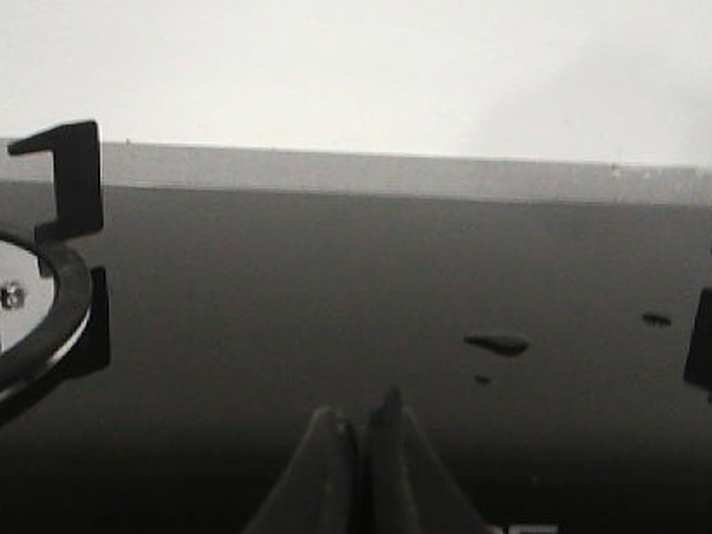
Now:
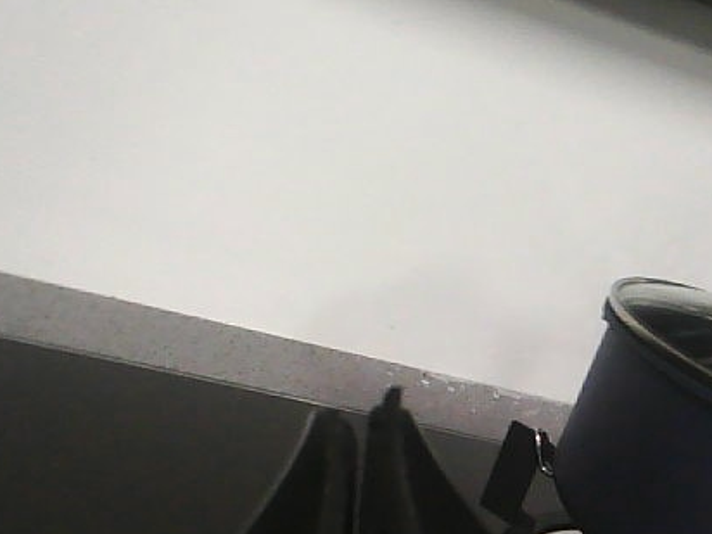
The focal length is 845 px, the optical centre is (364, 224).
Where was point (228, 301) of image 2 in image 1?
[388, 130]
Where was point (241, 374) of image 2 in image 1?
[416, 189]
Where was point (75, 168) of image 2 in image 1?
[205, 20]
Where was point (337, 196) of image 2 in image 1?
out of view
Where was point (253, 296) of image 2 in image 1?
[412, 119]
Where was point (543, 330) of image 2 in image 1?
out of view
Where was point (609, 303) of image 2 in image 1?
out of view
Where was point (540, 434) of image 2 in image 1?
out of view
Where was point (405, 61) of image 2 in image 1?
out of view
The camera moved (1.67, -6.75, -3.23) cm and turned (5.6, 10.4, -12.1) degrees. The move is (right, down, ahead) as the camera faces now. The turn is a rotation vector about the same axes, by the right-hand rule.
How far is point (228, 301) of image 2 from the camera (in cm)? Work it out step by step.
Same point in image 1: (388, 130)
Lens distortion: small
Corrected for the turn = (388, 130) rotated by (-5.6, -10.4, 12.1) degrees = (246, 203)
Disparity in y = 203 − 301 = -98 px
Pixels from centre = 203 − 224 = -21 px
Depth = (focal length × move down − pixels from centre × move ahead) / disparity = (845 × (-6.75) − (-21) × (-3.23)) / (-98) = (-5703.75 − 67.83) / (-98) = -5771.58 / (-98) = 58.9 cm
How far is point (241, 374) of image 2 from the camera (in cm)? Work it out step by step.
Same point in image 1: (416, 189)
Lens distortion: small
Corrected for the turn = (416, 189) rotated by (-5.6, -10.4, 12.1) degrees = (261, 267)
Disparity in y = 267 − 374 = -107 px
Pixels from centre = 267 − 224 = 43 px
Depth = (focal length × move down − pixels from centre × move ahead) / disparity = (845 × (-6.75) − 43 × (-3.23)) / (-107) = (-5703.75 − (-138.89)) / (-107) = -5564.86 / (-107) = 52.0 cm
